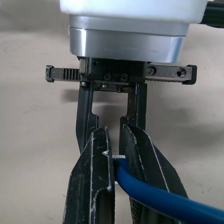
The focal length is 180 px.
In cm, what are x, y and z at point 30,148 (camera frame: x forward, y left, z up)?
(14.2, 6.5, -2.9)

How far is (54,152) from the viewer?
0.14m

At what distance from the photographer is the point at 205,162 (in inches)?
5.77

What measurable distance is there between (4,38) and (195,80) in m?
0.19

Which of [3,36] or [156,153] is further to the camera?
[3,36]

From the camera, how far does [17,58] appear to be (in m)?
0.17

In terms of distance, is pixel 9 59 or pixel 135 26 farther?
pixel 9 59

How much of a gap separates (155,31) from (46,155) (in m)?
0.12

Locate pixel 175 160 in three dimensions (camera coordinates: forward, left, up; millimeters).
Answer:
(145, -49, -38)

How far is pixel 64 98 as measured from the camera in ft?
0.52

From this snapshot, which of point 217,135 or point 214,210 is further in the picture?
point 217,135

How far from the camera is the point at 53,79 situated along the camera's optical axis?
0.14 meters

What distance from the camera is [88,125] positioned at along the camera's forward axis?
0.12 meters

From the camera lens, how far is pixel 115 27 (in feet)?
0.23

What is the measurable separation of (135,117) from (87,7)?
74 millimetres

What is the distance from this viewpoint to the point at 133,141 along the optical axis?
78 millimetres

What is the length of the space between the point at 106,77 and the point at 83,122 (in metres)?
0.03

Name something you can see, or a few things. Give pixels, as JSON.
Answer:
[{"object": "cable", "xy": [156, 198]}]
